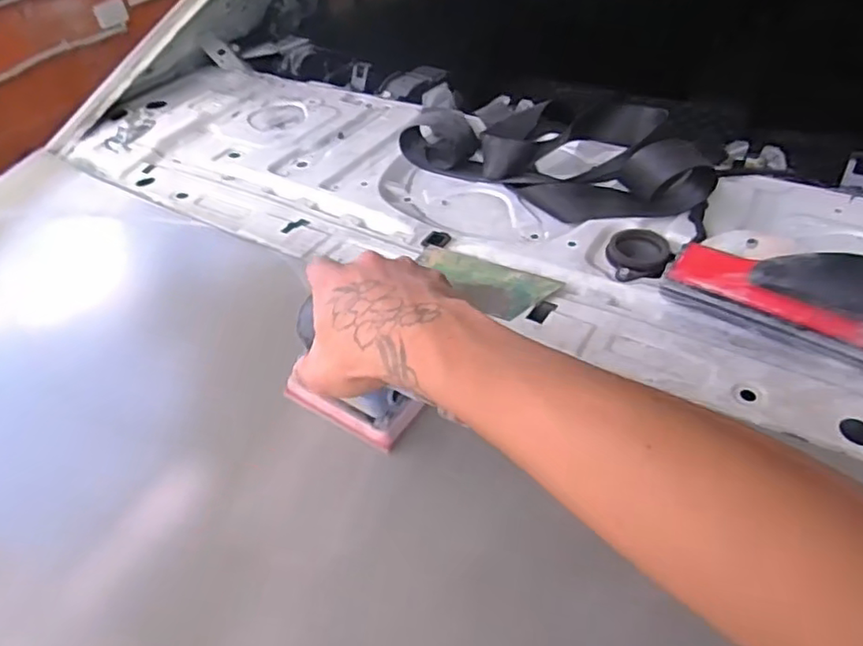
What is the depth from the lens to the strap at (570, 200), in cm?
73.3
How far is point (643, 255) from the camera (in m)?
0.590
